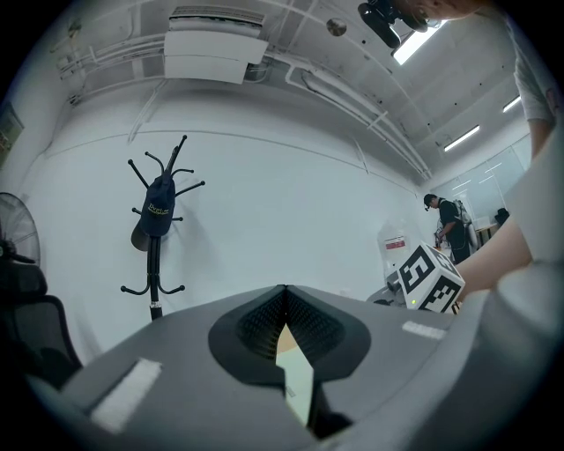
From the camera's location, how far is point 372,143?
7.072ft

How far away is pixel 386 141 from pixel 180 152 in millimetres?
2697

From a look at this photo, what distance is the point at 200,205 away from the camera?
69.4cm

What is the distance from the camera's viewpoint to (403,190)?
81.14 inches

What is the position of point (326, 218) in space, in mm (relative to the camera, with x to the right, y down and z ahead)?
(336, -28, 1016)

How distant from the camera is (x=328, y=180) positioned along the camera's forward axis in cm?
117.3

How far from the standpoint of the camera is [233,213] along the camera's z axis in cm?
75.7

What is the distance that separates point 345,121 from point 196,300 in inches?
119.39

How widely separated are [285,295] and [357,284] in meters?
1.13

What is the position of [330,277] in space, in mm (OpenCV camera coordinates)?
(334, 393, 873)

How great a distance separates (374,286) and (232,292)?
3.902 feet

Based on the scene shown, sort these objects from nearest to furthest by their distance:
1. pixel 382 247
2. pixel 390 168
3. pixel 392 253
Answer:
pixel 392 253, pixel 382 247, pixel 390 168

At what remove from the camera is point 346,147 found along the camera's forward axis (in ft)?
5.18

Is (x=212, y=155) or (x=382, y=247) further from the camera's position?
(x=382, y=247)

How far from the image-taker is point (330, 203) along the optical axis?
3.577 ft

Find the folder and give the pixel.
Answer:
[298,380]

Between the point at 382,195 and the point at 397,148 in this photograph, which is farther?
the point at 397,148

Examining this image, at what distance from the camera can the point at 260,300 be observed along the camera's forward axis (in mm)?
84
